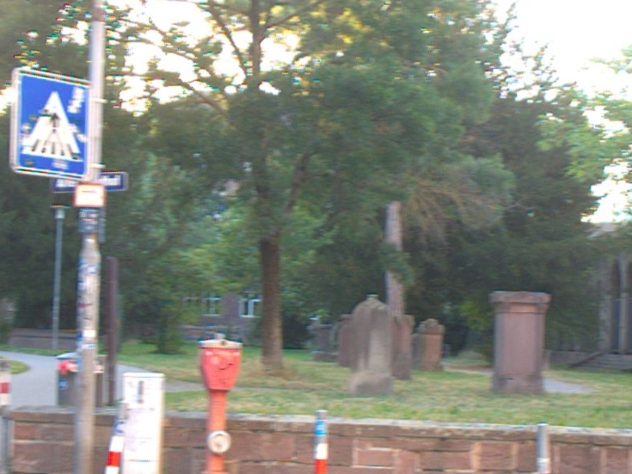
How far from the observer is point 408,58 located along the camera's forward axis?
96.4 feet

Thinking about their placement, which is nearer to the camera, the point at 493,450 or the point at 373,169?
the point at 493,450

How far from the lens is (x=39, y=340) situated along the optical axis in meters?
53.9

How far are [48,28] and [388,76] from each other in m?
6.82

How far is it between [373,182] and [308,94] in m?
2.13

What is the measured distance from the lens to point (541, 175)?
164ft

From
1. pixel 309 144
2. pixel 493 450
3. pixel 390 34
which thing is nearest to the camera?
pixel 493 450

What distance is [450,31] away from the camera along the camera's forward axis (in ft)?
99.3

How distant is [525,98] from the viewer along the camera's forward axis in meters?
51.9

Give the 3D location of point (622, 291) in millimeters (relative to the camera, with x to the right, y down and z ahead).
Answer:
(13834, 2362, 62989)

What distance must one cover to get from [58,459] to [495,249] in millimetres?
36624

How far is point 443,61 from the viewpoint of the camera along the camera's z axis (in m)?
34.4

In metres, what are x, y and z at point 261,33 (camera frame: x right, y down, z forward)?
(-1.26, -4.51, 32.69)

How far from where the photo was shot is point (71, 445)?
1223 centimetres

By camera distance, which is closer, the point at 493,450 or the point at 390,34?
the point at 493,450

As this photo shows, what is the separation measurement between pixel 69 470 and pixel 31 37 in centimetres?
1661

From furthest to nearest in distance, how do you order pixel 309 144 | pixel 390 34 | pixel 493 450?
pixel 390 34 → pixel 309 144 → pixel 493 450

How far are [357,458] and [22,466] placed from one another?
9.81 feet

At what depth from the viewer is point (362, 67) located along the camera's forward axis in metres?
28.1

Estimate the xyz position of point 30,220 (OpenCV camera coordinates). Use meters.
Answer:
(-10.80, -0.60, 52.46)

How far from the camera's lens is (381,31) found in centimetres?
2863

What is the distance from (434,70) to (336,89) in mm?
7649
